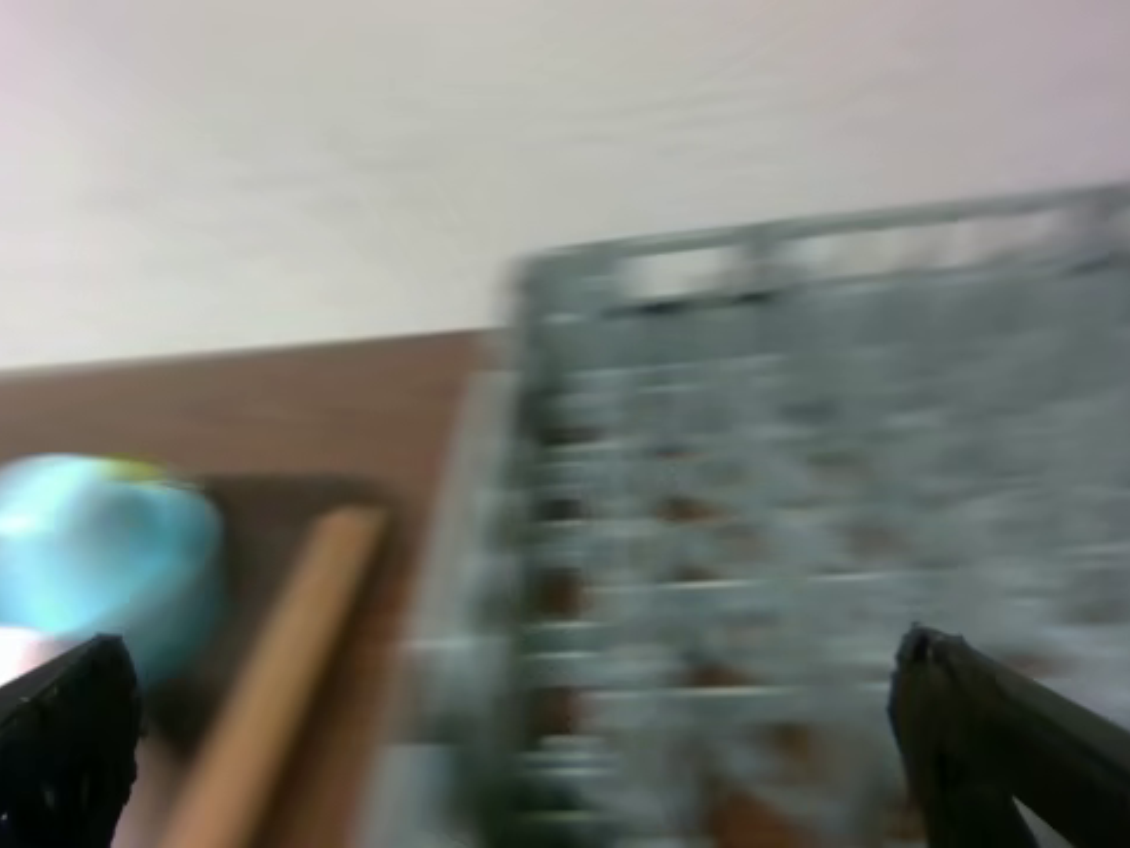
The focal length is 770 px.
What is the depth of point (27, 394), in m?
0.661
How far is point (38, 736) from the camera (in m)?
0.076
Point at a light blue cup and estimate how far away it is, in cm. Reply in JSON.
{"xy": [85, 533], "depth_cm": 32.9}
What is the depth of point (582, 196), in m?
0.561
